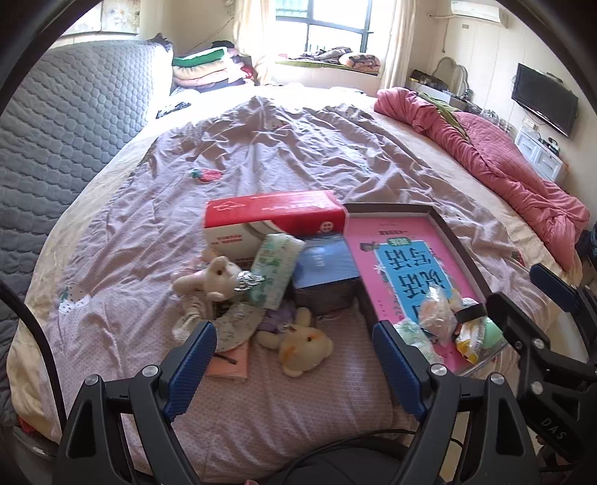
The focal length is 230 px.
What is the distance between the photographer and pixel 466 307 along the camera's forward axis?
0.24m

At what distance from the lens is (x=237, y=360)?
220mm

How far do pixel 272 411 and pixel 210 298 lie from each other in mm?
131

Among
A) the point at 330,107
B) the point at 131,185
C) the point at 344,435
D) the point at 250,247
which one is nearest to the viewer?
the point at 344,435

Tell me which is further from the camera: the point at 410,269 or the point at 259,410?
the point at 410,269

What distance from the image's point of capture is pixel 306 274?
0.24 m

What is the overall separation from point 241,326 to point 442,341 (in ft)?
0.80

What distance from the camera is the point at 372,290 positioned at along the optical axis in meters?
0.29

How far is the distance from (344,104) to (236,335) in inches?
36.44

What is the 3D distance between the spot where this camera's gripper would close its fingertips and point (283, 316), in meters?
0.12

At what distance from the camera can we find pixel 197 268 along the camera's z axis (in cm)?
23.7

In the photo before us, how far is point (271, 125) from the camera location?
640 mm

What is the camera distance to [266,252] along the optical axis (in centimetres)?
24.0

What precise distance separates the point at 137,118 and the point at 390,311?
4.048ft

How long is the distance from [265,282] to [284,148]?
450 mm

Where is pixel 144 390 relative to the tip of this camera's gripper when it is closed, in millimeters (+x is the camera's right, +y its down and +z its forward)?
(-53, 11, -73)

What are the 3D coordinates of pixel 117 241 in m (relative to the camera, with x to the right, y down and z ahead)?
(-0.311, -0.034, 0.308)

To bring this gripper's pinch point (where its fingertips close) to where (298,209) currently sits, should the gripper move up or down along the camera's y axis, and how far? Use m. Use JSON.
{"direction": "up", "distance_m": 0.099}

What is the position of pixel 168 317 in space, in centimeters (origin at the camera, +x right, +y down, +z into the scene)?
(-15.9, 6.9, 24.7)

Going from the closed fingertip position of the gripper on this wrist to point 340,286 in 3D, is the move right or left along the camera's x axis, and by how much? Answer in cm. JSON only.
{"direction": "right", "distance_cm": 4.7}

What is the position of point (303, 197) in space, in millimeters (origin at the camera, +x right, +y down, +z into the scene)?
(9, -84, 294)

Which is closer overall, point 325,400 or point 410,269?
point 325,400

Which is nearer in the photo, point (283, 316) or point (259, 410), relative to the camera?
point (259, 410)

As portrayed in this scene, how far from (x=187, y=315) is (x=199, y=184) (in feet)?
1.09

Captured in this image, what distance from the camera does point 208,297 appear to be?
20.7cm

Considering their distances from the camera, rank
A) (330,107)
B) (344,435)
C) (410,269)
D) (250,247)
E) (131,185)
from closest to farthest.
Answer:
(344,435)
(250,247)
(410,269)
(131,185)
(330,107)

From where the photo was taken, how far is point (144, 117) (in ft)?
2.60
